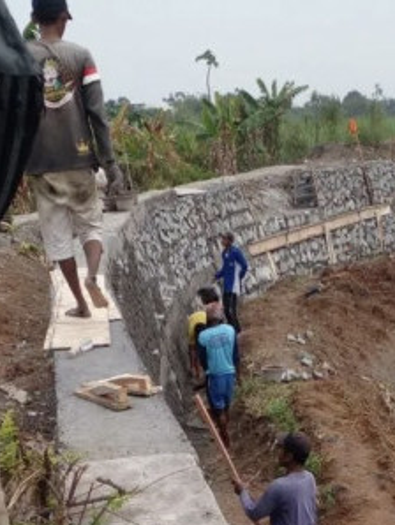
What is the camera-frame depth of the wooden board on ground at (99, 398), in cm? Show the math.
Edge pixels: (77, 389), (131, 407)
Physical span across the view ≈ 26.4 cm
Span in the image = sqrt((131 - 77)^2 + (407 - 389)^2) = 57 px
Focal length ≈ 970 px
Depth = focal length * physical span / span in the image = 970 * 26.4 / 57 = 449.3 cm
